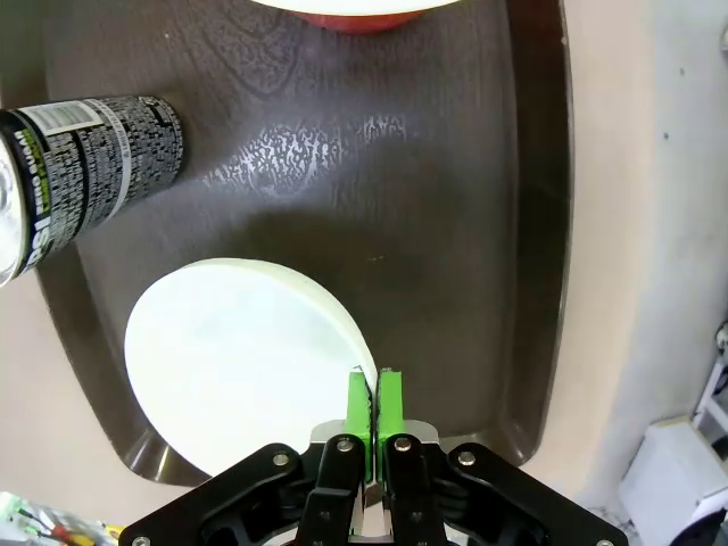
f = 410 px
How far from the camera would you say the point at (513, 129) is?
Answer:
Maybe 181 millimeters.
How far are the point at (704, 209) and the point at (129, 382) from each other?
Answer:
Straight line: 1593 millimeters.
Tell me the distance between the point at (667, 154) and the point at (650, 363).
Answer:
Approximately 801 millimeters.
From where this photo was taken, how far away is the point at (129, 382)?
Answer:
It's 243 millimeters away.
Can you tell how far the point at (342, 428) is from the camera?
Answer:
It's roughly 115 millimeters from the lens.
